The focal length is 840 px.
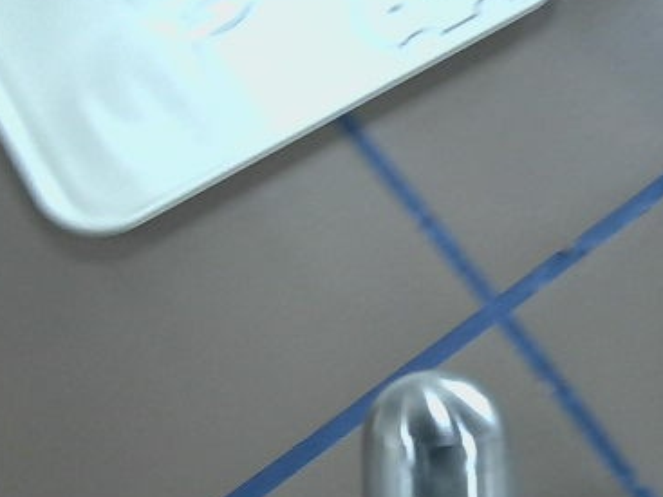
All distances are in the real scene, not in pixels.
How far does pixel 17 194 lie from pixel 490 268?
0.230 metres

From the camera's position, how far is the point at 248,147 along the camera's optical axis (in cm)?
42.5

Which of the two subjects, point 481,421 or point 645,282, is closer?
point 481,421

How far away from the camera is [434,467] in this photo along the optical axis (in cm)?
11.0

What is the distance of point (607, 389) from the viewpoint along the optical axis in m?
0.391

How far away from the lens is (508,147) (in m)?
0.439

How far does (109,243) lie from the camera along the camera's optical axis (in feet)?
1.317

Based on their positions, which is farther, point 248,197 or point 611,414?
point 248,197

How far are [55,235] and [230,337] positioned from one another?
96 millimetres

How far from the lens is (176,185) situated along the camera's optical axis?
41.3 centimetres

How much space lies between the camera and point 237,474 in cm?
36.4

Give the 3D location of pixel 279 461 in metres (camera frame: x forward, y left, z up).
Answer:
(0.368, 0.023, -0.093)

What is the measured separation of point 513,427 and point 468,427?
282 millimetres

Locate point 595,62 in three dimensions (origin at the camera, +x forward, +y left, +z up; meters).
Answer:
(0.465, -0.148, 0.104)

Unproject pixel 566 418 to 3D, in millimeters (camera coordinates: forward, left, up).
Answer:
(384, -109, -79)

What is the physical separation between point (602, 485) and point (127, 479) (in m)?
0.210

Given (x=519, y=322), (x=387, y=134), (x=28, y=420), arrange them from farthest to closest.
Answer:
(x=387, y=134) > (x=519, y=322) > (x=28, y=420)

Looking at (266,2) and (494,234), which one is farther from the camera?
(266,2)

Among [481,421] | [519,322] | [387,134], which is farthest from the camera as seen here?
[387,134]

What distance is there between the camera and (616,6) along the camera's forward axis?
0.482 metres

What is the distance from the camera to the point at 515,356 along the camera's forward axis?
1.294 ft

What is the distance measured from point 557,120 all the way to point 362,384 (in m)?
0.182

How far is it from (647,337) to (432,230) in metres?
0.118
